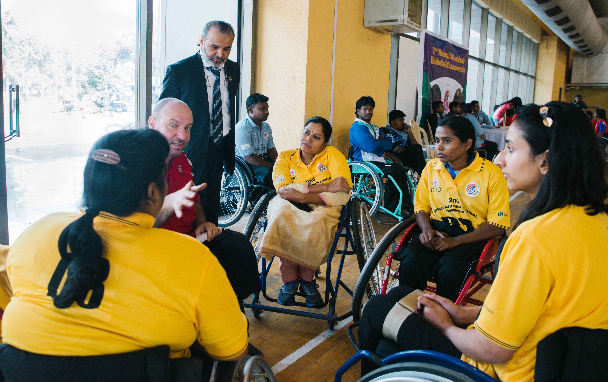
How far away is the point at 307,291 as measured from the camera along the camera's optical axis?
7.16 ft

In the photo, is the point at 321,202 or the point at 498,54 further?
the point at 498,54

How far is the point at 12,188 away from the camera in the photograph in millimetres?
2621

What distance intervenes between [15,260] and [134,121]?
2760 mm

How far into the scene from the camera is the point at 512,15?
10180 millimetres

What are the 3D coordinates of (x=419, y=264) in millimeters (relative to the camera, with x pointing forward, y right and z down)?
(1897, 524, 333)

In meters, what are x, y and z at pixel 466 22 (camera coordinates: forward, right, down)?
(8.66, 3.36, -3.48)

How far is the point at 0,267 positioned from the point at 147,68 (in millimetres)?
2622

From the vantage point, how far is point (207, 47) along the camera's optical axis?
227 cm

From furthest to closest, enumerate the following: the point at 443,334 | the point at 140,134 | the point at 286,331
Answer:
the point at 286,331 > the point at 443,334 > the point at 140,134

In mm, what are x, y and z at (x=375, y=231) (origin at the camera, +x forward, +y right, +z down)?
(3975, 678, 383)

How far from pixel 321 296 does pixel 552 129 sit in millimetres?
1742

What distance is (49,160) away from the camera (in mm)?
2832

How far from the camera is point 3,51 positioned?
8.01ft

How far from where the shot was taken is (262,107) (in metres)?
3.92

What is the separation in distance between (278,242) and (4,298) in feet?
3.93

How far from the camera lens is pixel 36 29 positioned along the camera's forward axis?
2.59 metres

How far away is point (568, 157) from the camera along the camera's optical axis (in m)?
0.92

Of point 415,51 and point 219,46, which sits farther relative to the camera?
point 415,51

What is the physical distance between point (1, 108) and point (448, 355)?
267cm

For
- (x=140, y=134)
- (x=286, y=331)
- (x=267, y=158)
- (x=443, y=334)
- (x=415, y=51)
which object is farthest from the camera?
(x=415, y=51)

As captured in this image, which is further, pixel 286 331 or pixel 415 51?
pixel 415 51

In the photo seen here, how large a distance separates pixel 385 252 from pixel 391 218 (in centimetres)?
249
